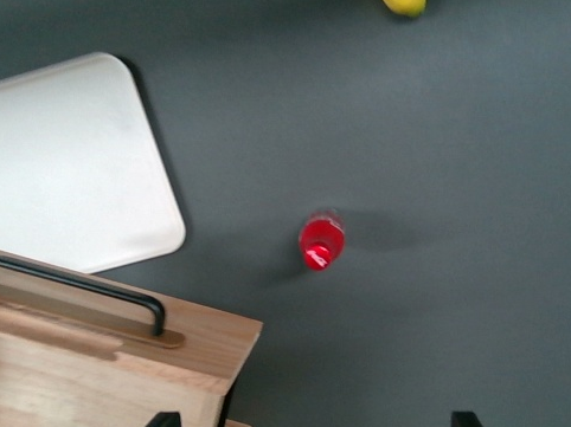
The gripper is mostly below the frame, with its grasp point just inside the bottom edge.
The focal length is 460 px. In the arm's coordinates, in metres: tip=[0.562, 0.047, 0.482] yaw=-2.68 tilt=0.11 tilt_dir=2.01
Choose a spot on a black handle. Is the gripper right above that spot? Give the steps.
Black handle: at (10, 263)
Going straight down, the gripper lands at: (334, 232)
Error right in the picture ~ -0.275 m
Error up in the picture ~ 0.004 m
Picture right, in the arm's axes = (cos(yaw), sin(yaw)) = (cos(-2.68), sin(-2.68)) = (-0.895, -0.445)
Picture up, in the arm's axes = (-sin(yaw), cos(yaw)) = (0.445, -0.895)
Move = error right * picture right + error up * picture up = -0.275 * (-0.895, -0.445) + 0.004 * (0.445, -0.895) = (0.248, 0.119) m
Goal = tip + move = (0.562, 0.047) + (0.248, 0.119) = (0.810, 0.166) m
Length of the move = sqrt(0.248**2 + 0.119**2) = 0.275 m
Lined up (within 0.02 m)? 0.275 >= 0.02, so no
